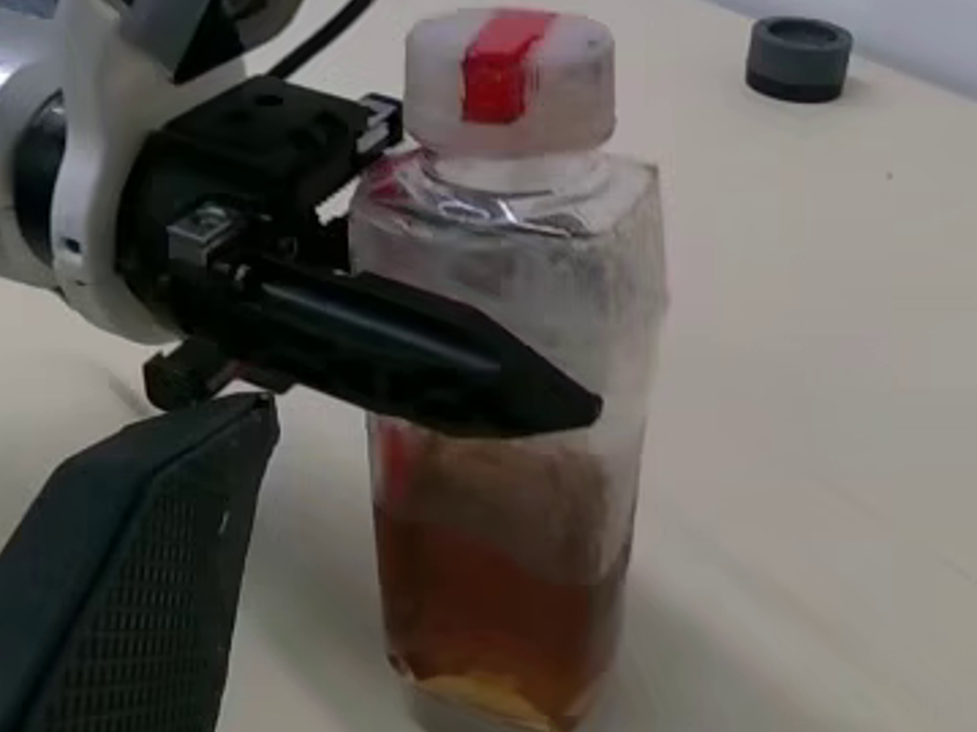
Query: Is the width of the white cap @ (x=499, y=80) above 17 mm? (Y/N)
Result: Y
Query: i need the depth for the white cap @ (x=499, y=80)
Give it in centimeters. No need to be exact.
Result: I'd estimate 19 cm.
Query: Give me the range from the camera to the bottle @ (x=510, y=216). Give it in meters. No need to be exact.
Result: Its depth is about 0.20 m.
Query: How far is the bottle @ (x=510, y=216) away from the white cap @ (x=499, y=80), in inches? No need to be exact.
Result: About 1 in.
